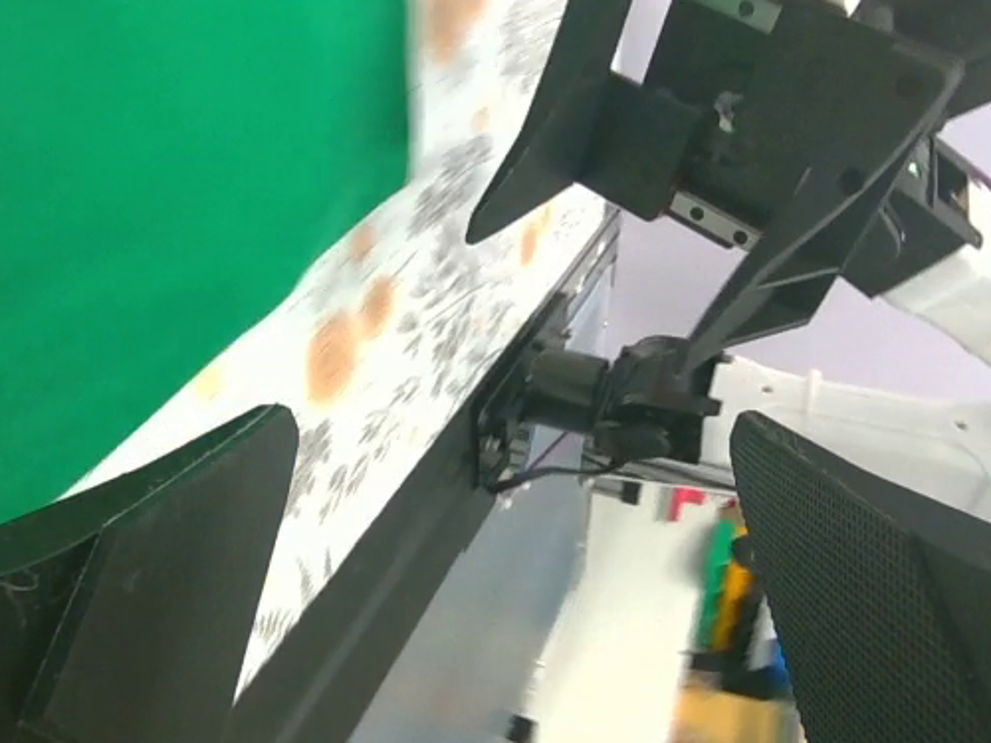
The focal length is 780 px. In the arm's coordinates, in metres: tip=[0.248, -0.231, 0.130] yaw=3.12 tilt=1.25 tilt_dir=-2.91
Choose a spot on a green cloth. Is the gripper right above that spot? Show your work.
Green cloth: pixel (153, 88)
Spot straight below the gripper: (39, 307)
Offset right in the picture ≈ 0.047 m
Offset up in the picture ≈ 0.037 m
Picture right, in the arm's axes = (cos(yaw), sin(yaw)) = (cos(3.12), sin(3.12)) = (-1.000, 0.022)
Picture up, in the arm's axes = (-sin(yaw), cos(yaw)) = (-0.022, -1.000)
Move = offset right × picture right + offset up × picture up = 0.047 × (-1.000, 0.022) + 0.037 × (-0.022, -1.000) = (-0.048, -0.036) m
New position = tip + move = (0.248, -0.231) + (-0.048, -0.036) = (0.200, -0.267) m
Length of the move = √((-0.048)² + (-0.036)²) = 0.060 m
Lined up (within 0.02 m)? 0.060 ≥ 0.02, so no
